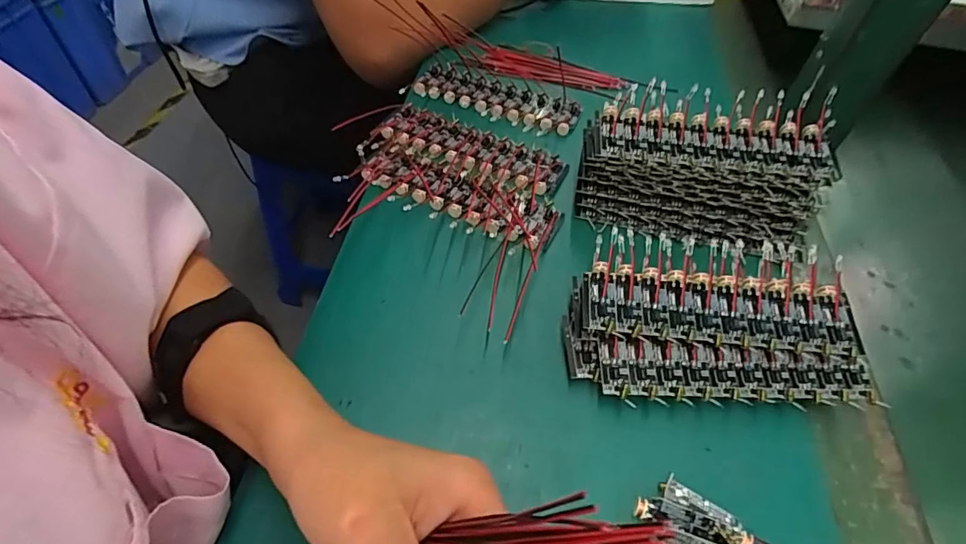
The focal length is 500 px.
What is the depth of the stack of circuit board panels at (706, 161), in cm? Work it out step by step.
Endpoints: (579, 163), (839, 174)
Actual size ≈ 19.0 cm
Apparent size = √((839 − 579)² + (174 − 163)²) = 260 px
Depth = focal length × actual size / apparent size = 500 × 19.0 / 260 = 36.5 cm
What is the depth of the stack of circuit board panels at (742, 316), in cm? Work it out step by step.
Endpoints: (562, 322), (856, 326)
Actual size ≈ 17.8 cm
Apparent size = √((856 − 562)² + (326 − 322)²) = 294 px
Depth = focal length × actual size / apparent size = 500 × 17.8 / 294 = 30.3 cm
